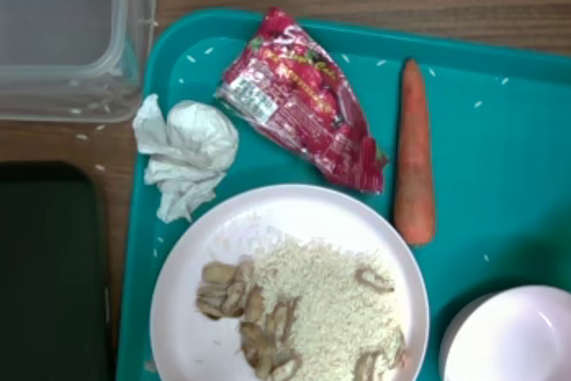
Please check if the crinkled red snack wrapper's width goes beyond 10 centimetres. Return a boolean.
False
Length of the crinkled red snack wrapper in centimeters? Digits only.
11.9
Say the depth of the crinkled red snack wrapper. [centimeters] Digits only.
35.2
Distance between the white tissue at (187, 143) and the tray at (514, 141) please
[centimeters] Digits only.
23.3
From the camera, how far is the orange carrot in centimeters? Digits only.
35.7
For this image, determine the depth of the white tissue. [centimeters] Digits only.
33.1
